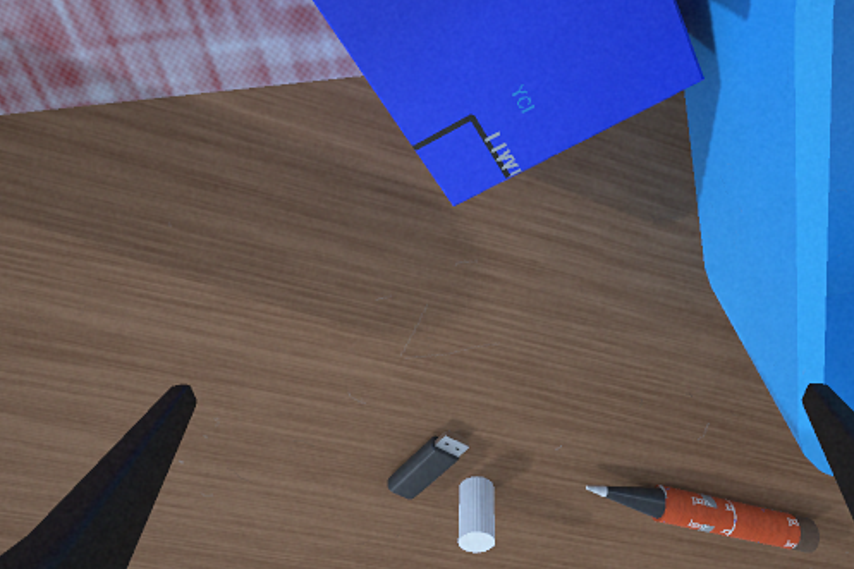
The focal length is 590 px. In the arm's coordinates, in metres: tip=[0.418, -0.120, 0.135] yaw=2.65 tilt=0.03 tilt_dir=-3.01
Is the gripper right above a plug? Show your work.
Plug: pixel (427, 464)
Spot straight below the gripper: (487, 140)
Offset right in the picture ~ -0.030 m
Offset up in the picture ~ -0.161 m
Picture right, in the arm's axes = (cos(yaw), sin(yaw)) = (cos(2.65), sin(2.65)) = (-0.882, 0.472)
Picture up, in the arm's axes = (-sin(yaw), cos(yaw)) = (-0.472, -0.882)
Move = offset right * picture right + offset up * picture up = -0.030 * (-0.882, 0.472) + (-0.161) * (-0.472, -0.882) = (0.102, 0.128) m
Target = tip + move = (0.418, -0.120) + (0.102, 0.128) = (0.520, 0.008) m
Length of the move = sqrt(0.102**2 + 0.128**2) = 0.164 m
Lined up (within 0.02 m)? 0.164 >= 0.02, so no
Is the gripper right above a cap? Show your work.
Cap: pixel (476, 514)
Spot straight below the gripper: (487, 140)
Offset right in the picture ~ -0.007 m
Offset up in the picture ~ -0.184 m
Picture right, in the arm's axes = (cos(yaw), sin(yaw)) = (cos(2.65), sin(2.65)) = (-0.882, 0.472)
Picture up, in the arm's axes = (-sin(yaw), cos(yaw)) = (-0.472, -0.882)
Move = offset right * picture right + offset up * picture up = -0.007 * (-0.882, 0.472) + (-0.184) * (-0.472, -0.882) = (0.093, 0.159) m
Target = tip + move = (0.418, -0.120) + (0.093, 0.159) = (0.511, 0.039) m
Length of the move = sqrt(0.093**2 + 0.159**2) = 0.184 m
Lined up (within 0.02 m)? 0.184 >= 0.02, so no
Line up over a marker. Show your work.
Marker: pixel (717, 516)
Spot straight below the gripper: (487, 140)
Offset right in the picture ~ 0.116 m
Offset up in the picture ~ -0.201 m
Picture right, in the arm's axes = (cos(yaw), sin(yaw)) = (cos(2.65), sin(2.65)) = (-0.882, 0.472)
Picture up, in the arm's axes = (-sin(yaw), cos(yaw)) = (-0.472, -0.882)
Move = offset right * picture right + offset up * picture up = 0.116 * (-0.882, 0.472) + (-0.201) * (-0.472, -0.882) = (-0.007, 0.232) m
Target = tip + move = (0.418, -0.120) + (-0.007, 0.232) = (0.411, 0.112) m
Length of the move = sqrt((-0.007)**2 + 0.232**2) = 0.232 m
Lined up already (within 0.02 m)? 0.232 >= 0.02, so no
